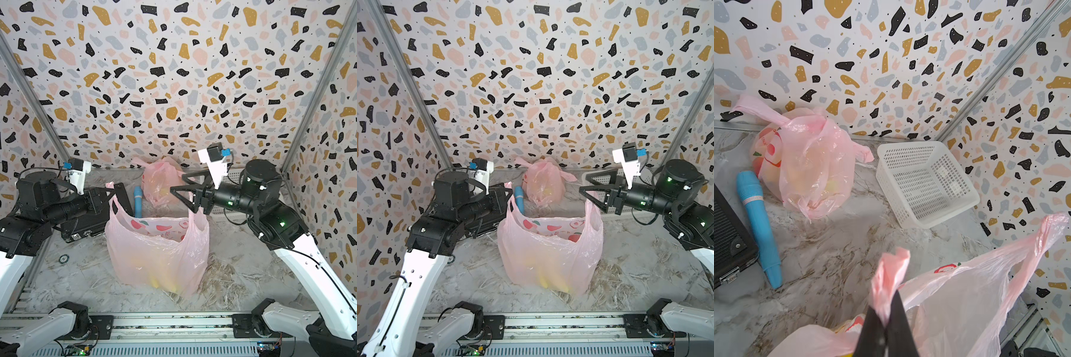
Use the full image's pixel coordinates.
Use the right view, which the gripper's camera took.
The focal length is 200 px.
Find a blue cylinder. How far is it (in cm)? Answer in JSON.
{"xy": [757, 222], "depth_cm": 39.6}
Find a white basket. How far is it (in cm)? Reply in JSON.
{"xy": [926, 182], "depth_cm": 76.9}
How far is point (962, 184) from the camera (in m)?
0.74
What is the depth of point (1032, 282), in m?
0.72
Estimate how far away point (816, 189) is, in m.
0.39
